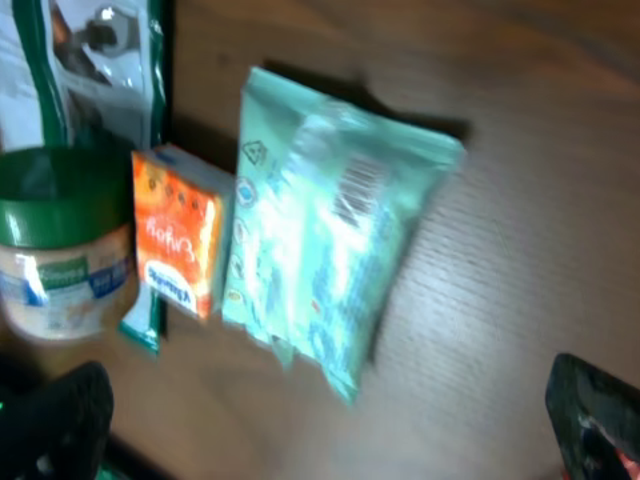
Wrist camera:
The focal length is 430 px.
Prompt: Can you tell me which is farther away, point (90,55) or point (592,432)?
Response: point (90,55)

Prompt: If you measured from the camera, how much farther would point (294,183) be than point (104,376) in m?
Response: 0.07 m

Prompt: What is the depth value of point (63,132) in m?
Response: 0.24 m

